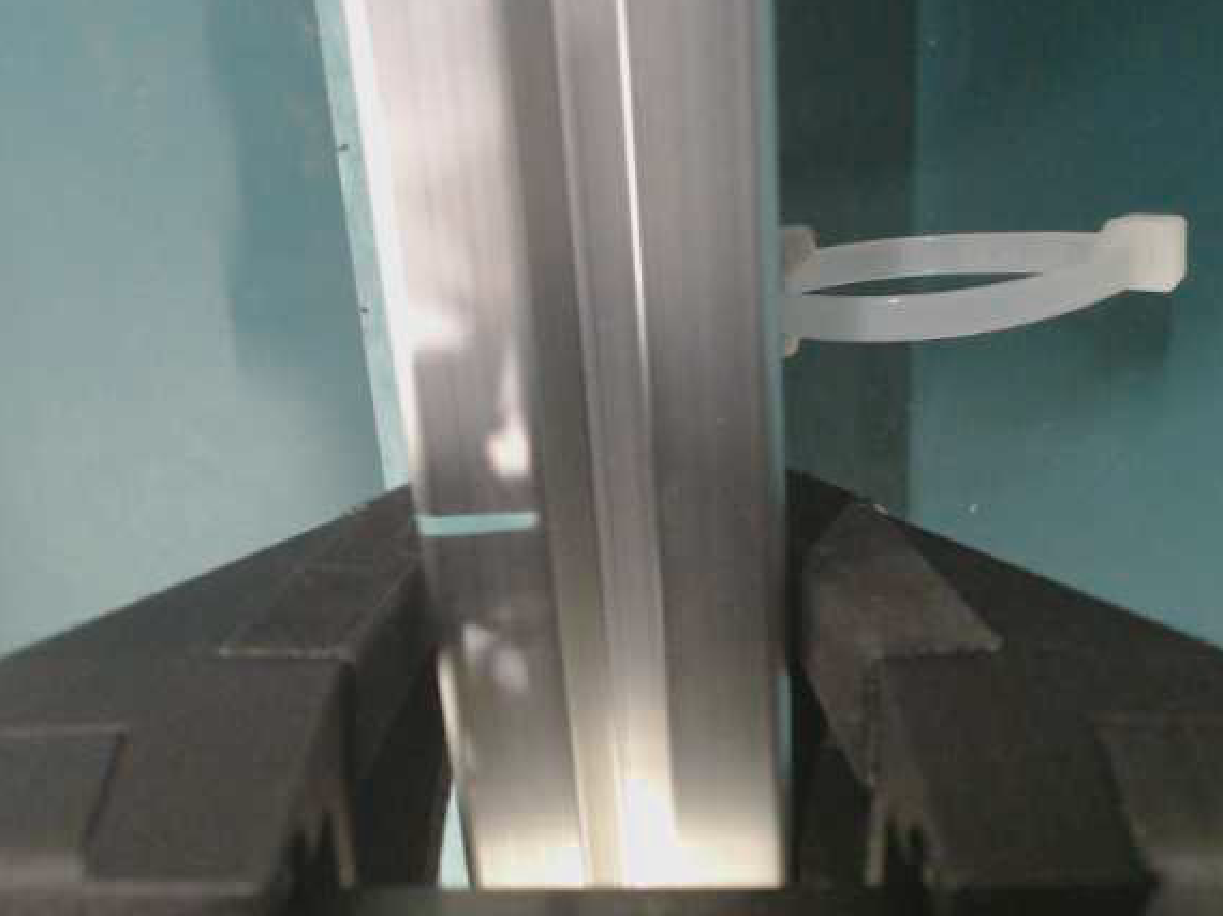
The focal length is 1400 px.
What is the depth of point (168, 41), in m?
0.157
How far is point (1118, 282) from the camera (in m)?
0.158
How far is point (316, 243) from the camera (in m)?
0.166
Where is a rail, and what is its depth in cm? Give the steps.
Location: (569, 207)
Edges: (402, 391), (778, 381)
Size in pixels = sqrt((778 - 402)^2 + (391 - 381)^2) = 376 px
Actual size ≈ 3.0 cm
Depth = focal length * actual size / size in pixels = 1400 * 3.0 / 376 = 11.2 cm
